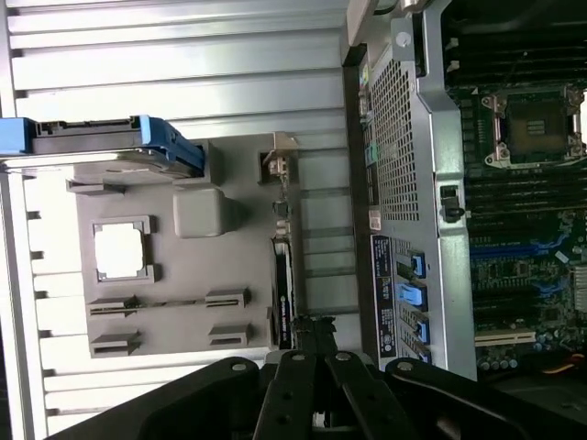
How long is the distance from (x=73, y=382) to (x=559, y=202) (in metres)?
0.515

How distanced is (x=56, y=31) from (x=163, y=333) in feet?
1.042

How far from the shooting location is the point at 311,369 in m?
0.099

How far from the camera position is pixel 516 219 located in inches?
13.58

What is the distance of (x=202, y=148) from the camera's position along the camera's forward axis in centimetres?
31.7

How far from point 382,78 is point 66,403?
430 millimetres

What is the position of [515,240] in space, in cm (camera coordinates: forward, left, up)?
(34.6, -21.6, -1.6)

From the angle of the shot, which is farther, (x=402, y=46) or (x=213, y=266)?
(x=213, y=266)

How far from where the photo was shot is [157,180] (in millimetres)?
323

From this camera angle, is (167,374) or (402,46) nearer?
(402,46)

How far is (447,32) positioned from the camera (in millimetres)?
327

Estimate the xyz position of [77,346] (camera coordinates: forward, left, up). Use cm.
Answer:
(36.3, 21.9, -12.5)

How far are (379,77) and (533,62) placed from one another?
0.176m

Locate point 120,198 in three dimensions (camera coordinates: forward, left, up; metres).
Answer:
(0.351, 0.168, 0.025)

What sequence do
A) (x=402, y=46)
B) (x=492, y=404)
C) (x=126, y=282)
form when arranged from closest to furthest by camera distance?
(x=492, y=404) < (x=402, y=46) < (x=126, y=282)

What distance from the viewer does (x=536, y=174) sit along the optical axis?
343 mm

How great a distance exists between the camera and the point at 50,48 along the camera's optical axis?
35.6 centimetres

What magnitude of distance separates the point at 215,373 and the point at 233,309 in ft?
0.847

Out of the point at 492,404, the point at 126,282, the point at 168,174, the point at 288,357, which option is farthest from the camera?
the point at 126,282

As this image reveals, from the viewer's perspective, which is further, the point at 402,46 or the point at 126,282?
the point at 126,282

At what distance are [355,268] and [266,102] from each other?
7.32 inches

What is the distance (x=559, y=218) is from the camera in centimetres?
34.6

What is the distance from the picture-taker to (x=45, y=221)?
1.175ft
